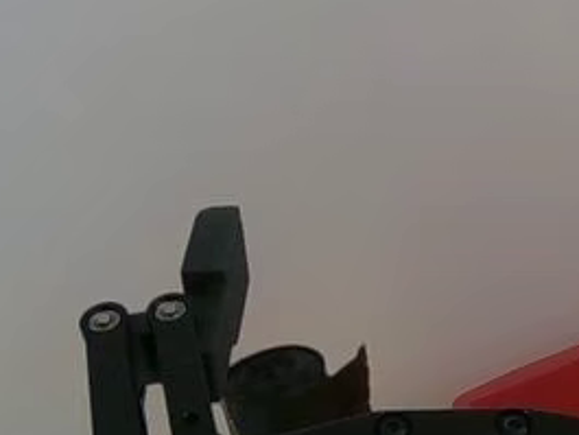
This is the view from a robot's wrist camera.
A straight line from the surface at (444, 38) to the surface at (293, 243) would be 6 inches long.
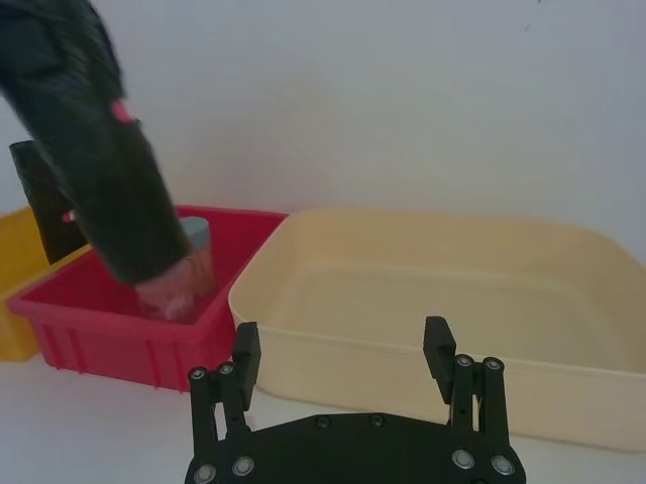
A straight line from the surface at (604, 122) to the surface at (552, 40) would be 4 inches long.
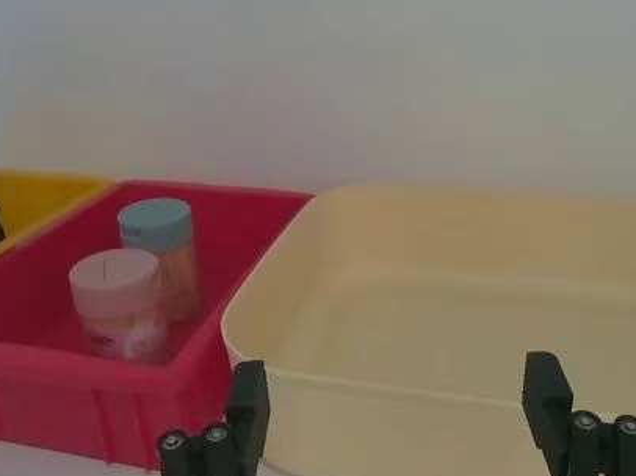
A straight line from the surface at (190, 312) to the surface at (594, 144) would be 13 inches long.
